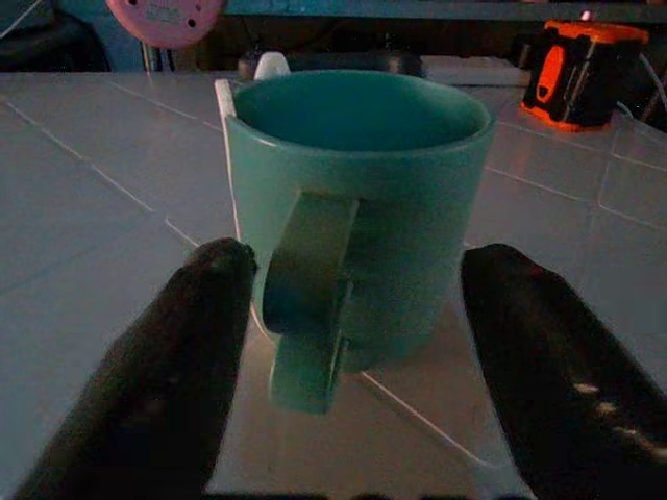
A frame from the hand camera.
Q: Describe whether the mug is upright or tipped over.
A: The mug is standing upright.
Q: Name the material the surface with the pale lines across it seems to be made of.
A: Probably ceramic tile
Q: Find the distance between the mug at 359,209 and the camera. Reply in plain English.
A: The distance between the camera and the mug at 359,209 comes out to 3.7in.
Q: Compute the depth of the surface at 372,247 in camera coordinates. Reply in plain English.
A: Relative to the camera, the surface at 372,247 sits at a depth of 4.0in.
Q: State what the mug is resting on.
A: A tiled surface
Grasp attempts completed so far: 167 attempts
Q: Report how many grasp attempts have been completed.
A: 167 attempts
Q: Work out how far the surface at 520,339 is from the camera's viewpoint. Reply in plain English.
A: In this image, the depth of the surface at 520,339 is roughly 2.7in.
